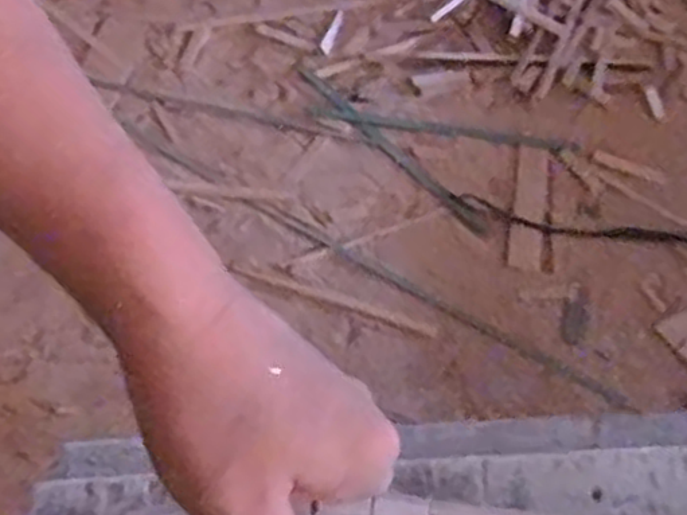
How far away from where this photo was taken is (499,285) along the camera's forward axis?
159.0 centimetres

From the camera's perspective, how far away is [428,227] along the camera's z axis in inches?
65.34

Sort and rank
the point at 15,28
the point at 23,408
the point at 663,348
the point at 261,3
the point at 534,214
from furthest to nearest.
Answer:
the point at 261,3 > the point at 534,214 > the point at 663,348 > the point at 23,408 > the point at 15,28

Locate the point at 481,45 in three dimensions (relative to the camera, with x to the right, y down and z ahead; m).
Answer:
(0.273, -0.419, 1.818)

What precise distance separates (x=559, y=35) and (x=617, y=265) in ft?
1.692

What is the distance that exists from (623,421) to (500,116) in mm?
1307

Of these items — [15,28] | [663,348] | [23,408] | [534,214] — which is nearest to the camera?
[15,28]

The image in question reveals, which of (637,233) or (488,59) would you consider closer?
(637,233)

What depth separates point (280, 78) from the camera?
1.840m

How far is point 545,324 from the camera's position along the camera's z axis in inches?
60.73

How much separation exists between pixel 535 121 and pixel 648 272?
378 mm

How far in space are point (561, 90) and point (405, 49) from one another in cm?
31.5

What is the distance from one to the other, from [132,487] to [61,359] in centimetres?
8.3

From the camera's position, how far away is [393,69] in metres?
1.796

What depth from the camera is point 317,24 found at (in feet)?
6.264

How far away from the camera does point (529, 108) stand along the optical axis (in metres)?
1.764

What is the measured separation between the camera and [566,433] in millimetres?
500

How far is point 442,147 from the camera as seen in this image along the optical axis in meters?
1.732

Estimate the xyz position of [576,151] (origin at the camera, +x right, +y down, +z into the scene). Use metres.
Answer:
(0.437, -0.199, 1.723)

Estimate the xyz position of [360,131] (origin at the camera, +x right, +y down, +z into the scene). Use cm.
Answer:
(3.4, -24.0, 175.9)

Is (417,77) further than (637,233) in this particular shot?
Yes

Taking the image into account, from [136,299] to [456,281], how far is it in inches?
52.44

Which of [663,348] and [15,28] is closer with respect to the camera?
[15,28]
